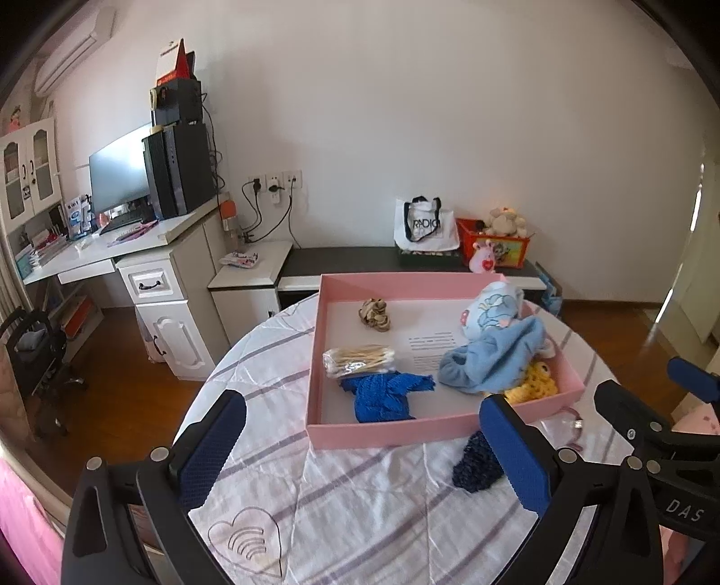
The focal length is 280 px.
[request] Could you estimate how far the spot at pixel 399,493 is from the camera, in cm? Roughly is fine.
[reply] 27
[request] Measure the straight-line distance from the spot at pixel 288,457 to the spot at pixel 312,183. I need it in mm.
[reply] 1366
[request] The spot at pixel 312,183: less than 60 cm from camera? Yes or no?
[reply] No
